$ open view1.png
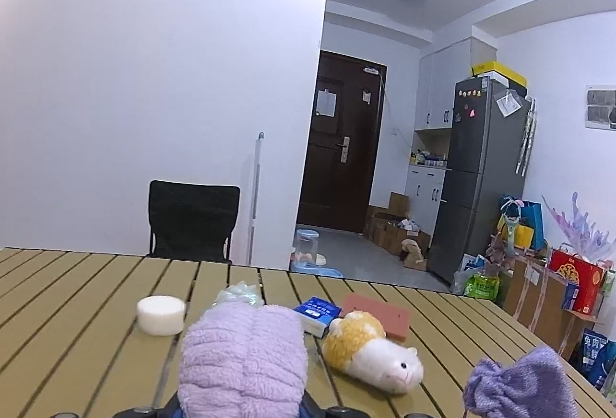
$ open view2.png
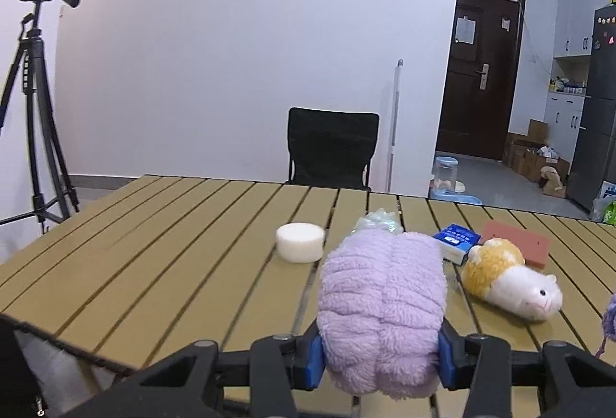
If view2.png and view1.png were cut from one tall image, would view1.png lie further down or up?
up

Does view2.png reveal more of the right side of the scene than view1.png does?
no

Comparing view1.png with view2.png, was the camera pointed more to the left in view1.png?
no

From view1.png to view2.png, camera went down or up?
down

